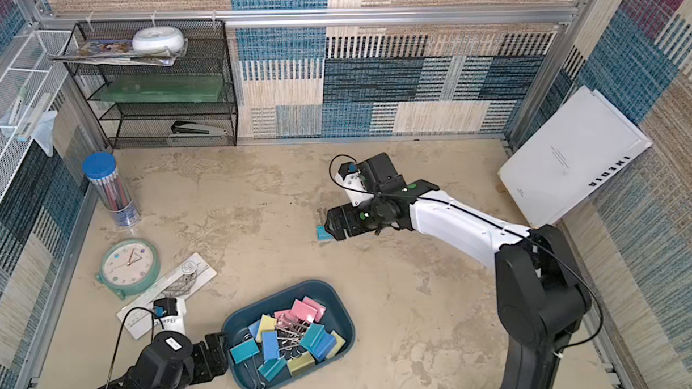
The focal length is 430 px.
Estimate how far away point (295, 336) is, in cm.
85.0
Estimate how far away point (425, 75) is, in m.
1.116
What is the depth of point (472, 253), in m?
0.589
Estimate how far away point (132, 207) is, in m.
1.027
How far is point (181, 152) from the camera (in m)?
1.210
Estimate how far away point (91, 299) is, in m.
0.948
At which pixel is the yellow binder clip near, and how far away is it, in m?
(298, 363), 0.834 m
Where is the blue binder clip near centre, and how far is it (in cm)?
(323, 349), 82.0 cm
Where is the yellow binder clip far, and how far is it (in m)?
(268, 323), 0.847 m
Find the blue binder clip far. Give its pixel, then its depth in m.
(270, 341), 0.827 m
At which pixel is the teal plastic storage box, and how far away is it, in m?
(274, 341), 0.825 m
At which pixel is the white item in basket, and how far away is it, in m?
(38, 127), 0.795 m
